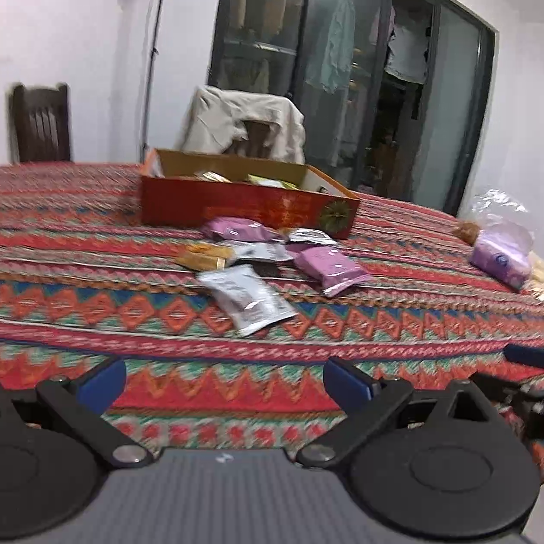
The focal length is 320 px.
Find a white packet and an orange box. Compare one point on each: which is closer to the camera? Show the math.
White packet: at (250, 303), depth ~ 28.0 cm
Orange box: at (174, 197), depth ~ 41.3 cm
Compare the depths: 28.0 < 41.3
Closer to the camera: white packet
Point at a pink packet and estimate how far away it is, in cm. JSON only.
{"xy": [325, 264], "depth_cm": 35.6}
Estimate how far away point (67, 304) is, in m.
0.265
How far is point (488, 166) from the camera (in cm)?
193.6
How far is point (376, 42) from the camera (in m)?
1.627
